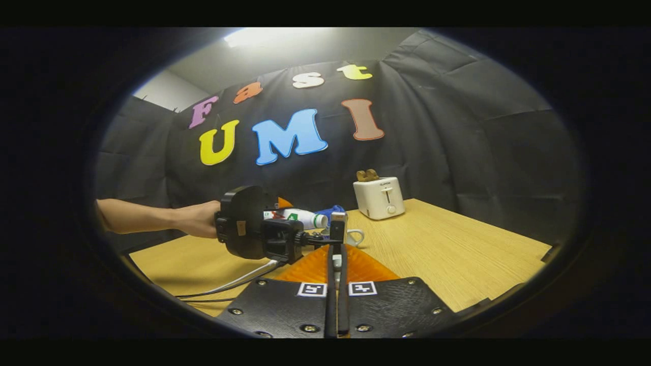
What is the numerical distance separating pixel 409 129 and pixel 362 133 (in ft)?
0.835

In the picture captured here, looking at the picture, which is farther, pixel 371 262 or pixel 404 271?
pixel 404 271

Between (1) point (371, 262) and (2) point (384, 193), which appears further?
(2) point (384, 193)

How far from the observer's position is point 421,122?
0.570 meters

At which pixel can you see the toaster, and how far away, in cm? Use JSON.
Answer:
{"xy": [379, 196], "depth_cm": 47.8}

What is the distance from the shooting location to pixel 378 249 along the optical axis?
30.7 centimetres

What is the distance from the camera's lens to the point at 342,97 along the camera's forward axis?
59.8cm

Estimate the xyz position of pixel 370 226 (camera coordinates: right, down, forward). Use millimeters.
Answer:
(134, 109, 448)

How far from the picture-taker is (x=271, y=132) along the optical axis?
639mm

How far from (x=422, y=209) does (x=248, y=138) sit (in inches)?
33.55

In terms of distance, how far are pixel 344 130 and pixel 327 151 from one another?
138mm

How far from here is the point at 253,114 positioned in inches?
24.72

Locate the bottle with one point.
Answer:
(300, 217)

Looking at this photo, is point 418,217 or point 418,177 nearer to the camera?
point 418,217

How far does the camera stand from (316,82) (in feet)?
1.933

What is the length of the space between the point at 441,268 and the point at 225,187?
3.012 ft

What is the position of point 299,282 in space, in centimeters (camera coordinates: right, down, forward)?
(-1.5, 5.7, 7.3)

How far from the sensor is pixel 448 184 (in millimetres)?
591

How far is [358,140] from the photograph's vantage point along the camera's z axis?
63.8 centimetres

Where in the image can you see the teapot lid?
(336, 262)
